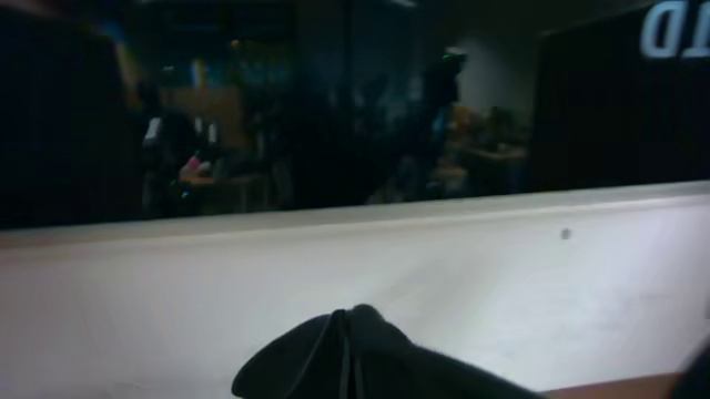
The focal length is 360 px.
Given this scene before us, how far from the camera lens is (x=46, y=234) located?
0.508 meters

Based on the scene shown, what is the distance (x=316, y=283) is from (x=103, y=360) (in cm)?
34.4

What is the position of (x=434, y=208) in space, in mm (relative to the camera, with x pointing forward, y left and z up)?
(582, -126, -13)

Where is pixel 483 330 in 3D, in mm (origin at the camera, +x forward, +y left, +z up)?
(638, -226, -232)

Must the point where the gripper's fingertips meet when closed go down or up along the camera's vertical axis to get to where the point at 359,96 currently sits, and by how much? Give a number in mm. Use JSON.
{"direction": "up", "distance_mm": 191}

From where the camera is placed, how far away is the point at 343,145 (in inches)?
22.16

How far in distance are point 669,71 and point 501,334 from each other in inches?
20.41

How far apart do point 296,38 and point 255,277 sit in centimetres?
35.7

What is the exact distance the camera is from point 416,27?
526mm

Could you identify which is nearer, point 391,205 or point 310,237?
point 310,237

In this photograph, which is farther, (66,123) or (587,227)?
(587,227)

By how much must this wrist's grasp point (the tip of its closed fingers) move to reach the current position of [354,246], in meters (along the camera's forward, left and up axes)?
(0.462, 0.002, -0.037)

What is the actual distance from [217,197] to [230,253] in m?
0.091

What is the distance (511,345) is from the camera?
0.658 metres

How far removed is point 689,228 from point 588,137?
0.269 meters

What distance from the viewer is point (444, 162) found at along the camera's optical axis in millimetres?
592

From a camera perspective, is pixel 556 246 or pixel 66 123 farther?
pixel 556 246

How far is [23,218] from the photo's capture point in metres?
0.527

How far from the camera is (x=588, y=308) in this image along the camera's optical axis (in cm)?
66.2

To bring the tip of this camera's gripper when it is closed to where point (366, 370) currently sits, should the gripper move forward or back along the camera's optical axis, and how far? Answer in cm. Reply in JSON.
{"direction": "back", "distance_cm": 3.2}

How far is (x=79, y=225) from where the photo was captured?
538 mm

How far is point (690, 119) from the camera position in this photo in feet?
1.992

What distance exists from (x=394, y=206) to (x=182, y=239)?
12.73 inches

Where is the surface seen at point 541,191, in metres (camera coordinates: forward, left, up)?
(0.627, -0.325, 0.016)

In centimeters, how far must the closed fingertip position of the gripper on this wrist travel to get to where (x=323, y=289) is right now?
48.9
